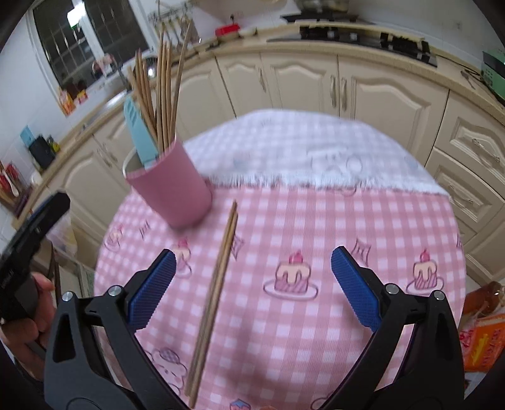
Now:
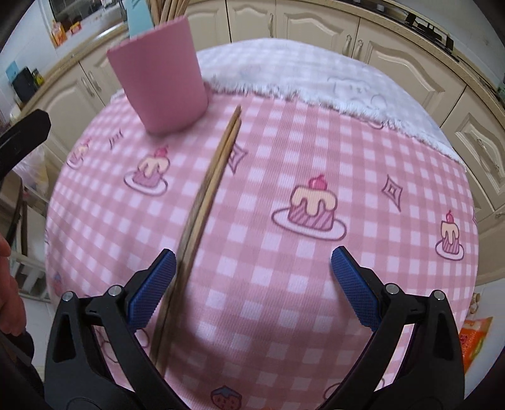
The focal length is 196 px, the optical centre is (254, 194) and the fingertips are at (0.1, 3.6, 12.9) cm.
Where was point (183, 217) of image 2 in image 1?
[205, 291]
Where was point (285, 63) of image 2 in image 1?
[270, 143]
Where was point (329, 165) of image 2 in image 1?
[305, 241]
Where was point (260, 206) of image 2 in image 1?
[255, 281]
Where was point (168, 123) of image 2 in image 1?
[184, 221]
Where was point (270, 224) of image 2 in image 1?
[262, 292]
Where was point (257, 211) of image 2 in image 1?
[253, 284]
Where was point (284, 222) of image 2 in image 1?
[272, 290]
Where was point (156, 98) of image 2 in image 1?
[171, 207]
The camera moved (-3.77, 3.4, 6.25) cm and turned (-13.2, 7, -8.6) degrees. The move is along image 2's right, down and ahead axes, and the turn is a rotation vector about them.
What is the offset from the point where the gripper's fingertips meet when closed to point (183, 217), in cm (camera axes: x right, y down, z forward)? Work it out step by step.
Match in image 1: (205, 291)
Lens distortion: too large to triangulate
Estimated depth ≈ 14.0 cm
Right of the camera ≈ -5.3 cm
Down from the camera ≈ 1.8 cm
Offset = (right, down, depth) − fingertips = (-5.3, 1.8, 14.0) − (0.1, 3.6, 12.9) = (-5.4, -1.8, 1.1) cm
Is that point where the fingertips would close? no
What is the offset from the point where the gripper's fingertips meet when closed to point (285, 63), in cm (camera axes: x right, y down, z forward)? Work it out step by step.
Match in image 1: (270, 143)
Lens distortion: too large to triangulate
Estimated depth ≈ 23.3 cm
Right of the camera ≈ 4.5 cm
Down from the camera ≈ -18.9 cm
Offset = (right, down, depth) − fingertips = (4.5, -18.9, 23.3) − (0.1, 3.6, 12.9) = (4.4, -22.5, 10.4) cm
Is that point where the fingertips would close? no
